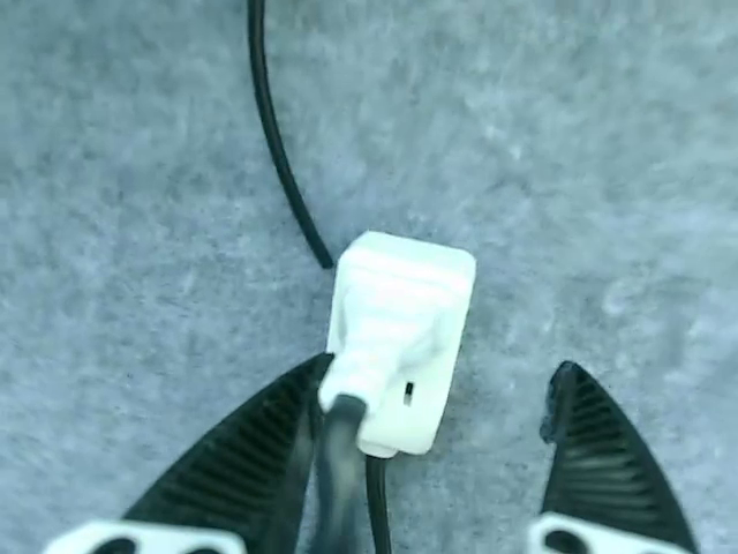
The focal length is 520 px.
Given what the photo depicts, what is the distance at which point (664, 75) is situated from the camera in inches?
4.44

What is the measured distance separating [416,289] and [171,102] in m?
0.074

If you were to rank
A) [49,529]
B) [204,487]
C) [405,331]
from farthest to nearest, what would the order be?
[49,529] > [405,331] > [204,487]

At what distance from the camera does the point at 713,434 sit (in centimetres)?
14.2

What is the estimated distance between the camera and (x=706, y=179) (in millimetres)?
119

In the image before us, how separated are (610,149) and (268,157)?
0.080 m

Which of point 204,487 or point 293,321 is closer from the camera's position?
point 204,487

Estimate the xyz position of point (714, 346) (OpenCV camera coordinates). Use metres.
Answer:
(0.085, 0.018, 0.133)

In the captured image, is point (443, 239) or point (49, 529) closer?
point (443, 239)

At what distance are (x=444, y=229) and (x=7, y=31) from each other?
0.375 ft

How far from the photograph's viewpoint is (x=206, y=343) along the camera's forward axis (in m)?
0.147

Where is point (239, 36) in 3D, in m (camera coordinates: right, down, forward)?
(-0.032, -0.054, 0.118)

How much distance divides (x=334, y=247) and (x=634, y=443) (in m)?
0.079

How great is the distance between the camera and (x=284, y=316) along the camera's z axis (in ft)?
0.466

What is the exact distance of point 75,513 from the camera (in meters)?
0.176

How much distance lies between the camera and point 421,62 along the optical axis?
11.6 cm

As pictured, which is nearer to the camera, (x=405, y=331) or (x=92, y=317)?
(x=405, y=331)

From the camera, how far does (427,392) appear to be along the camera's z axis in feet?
0.405

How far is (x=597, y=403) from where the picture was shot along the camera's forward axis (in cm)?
10.5

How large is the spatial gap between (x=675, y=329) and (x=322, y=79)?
107 millimetres

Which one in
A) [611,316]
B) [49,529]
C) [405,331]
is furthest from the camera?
[49,529]

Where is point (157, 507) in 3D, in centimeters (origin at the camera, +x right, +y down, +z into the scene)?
(-3.5, 3.6, 8.1)

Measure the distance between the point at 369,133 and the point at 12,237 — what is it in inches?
3.99
